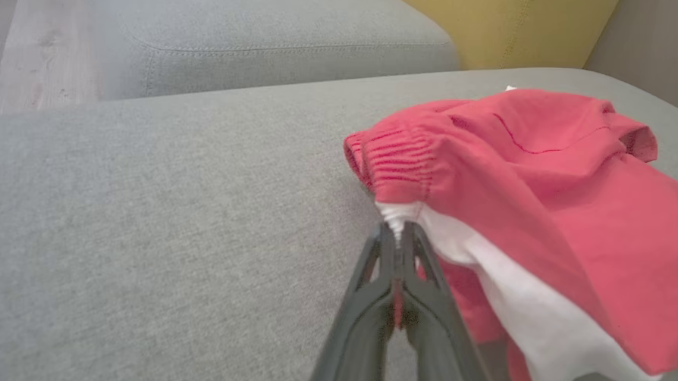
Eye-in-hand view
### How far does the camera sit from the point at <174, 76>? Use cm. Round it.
Around 48 centimetres.

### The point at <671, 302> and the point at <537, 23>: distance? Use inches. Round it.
Around 26 inches.

